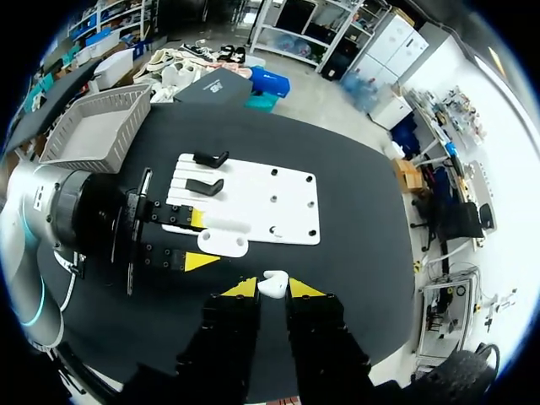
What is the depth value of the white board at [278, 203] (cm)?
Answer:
34.4 cm
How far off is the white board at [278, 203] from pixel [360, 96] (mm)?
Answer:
2769 mm
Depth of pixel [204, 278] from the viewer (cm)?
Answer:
27.0 cm
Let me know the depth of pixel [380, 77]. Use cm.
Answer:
195.8 cm
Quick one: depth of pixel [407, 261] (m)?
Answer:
0.428 m
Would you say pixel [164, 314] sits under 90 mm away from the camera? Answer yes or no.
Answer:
No
